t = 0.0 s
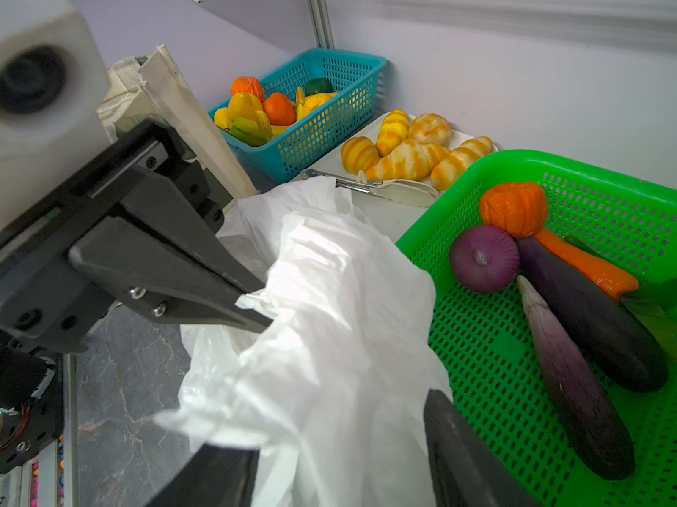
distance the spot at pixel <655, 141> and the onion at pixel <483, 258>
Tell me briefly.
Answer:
Roughly 256 mm.
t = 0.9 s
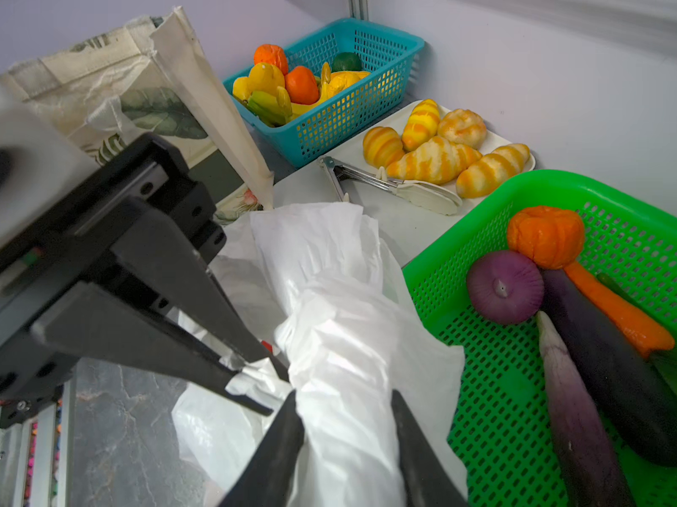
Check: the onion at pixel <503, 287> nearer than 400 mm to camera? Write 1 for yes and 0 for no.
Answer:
1
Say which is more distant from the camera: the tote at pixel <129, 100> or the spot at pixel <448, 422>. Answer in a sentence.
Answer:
The tote at pixel <129, 100> is the more distant one.
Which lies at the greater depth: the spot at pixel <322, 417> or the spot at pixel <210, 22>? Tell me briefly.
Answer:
The spot at pixel <210, 22>, by depth.
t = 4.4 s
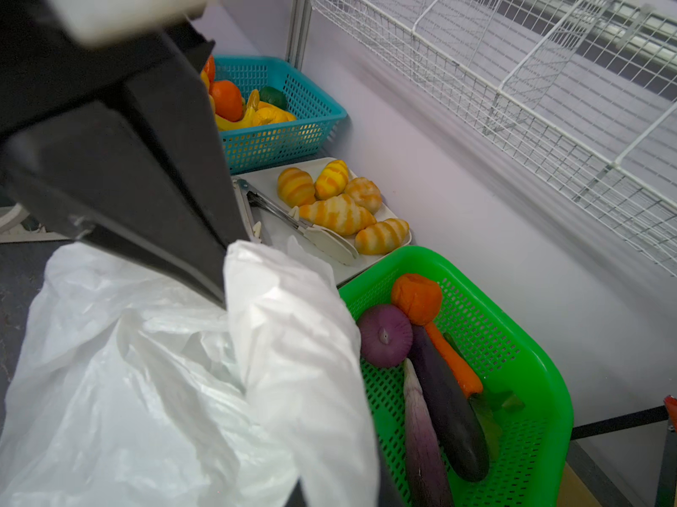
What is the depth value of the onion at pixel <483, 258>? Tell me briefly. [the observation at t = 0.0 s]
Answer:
Maybe 314 mm.
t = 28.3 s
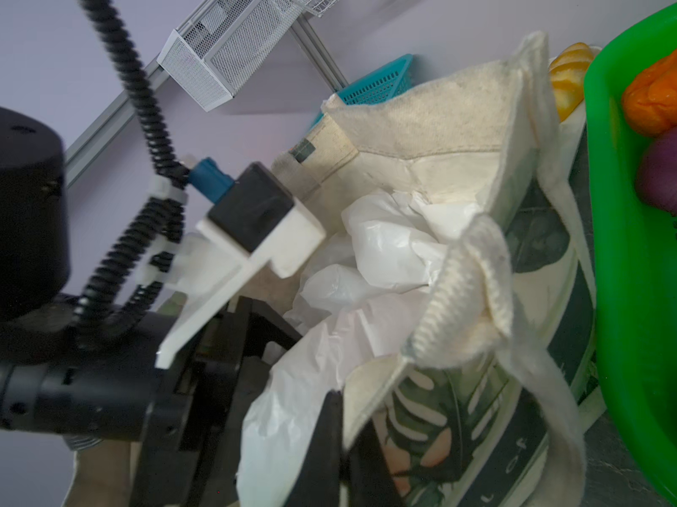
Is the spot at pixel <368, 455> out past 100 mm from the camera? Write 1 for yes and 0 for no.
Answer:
0
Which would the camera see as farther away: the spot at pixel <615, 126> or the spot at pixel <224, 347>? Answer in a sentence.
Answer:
I think the spot at pixel <615, 126>.
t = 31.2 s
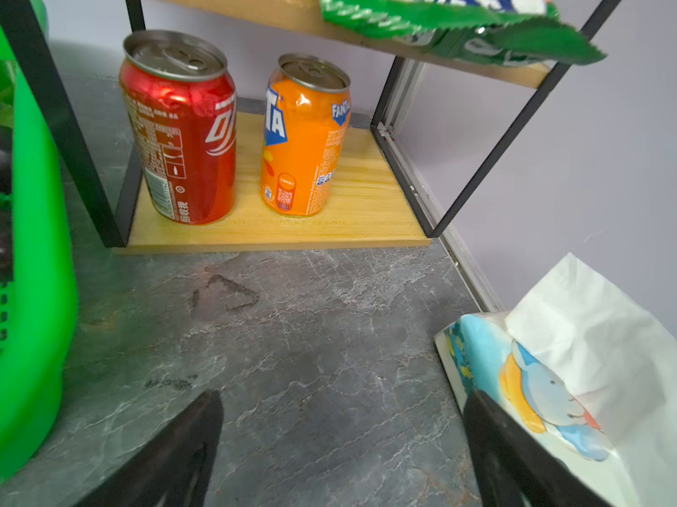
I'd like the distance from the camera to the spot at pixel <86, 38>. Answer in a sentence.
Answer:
It's roughly 331 mm from the lens.
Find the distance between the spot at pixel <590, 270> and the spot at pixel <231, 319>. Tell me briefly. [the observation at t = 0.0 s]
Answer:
Best guess: 362 mm.
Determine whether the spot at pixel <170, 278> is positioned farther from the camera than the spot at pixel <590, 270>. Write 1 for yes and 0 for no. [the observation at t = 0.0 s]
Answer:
0
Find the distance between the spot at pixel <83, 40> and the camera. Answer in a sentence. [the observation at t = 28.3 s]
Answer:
The depth is 437 mm.
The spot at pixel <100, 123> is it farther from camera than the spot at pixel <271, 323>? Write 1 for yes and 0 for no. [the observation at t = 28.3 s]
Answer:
1
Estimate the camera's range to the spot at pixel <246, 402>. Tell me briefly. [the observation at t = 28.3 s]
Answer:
About 129 mm from the camera.
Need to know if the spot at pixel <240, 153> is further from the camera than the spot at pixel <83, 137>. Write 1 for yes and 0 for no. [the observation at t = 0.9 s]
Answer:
1
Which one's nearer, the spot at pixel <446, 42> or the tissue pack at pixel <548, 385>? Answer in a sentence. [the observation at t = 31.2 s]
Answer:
The spot at pixel <446, 42> is nearer.
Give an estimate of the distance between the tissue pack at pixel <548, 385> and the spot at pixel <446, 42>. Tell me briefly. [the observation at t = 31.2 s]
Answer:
Close to 189 mm.
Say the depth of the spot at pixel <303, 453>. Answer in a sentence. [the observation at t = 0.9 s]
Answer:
I'd estimate 75 mm.
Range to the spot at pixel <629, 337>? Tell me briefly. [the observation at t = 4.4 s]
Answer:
Maybe 370 mm.
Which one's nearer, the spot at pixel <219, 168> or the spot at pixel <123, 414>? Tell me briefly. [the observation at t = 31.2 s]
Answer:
Looks like the spot at pixel <123, 414>.
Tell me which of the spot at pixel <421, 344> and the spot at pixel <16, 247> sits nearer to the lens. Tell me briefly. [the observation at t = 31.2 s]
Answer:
The spot at pixel <16, 247>, I think.
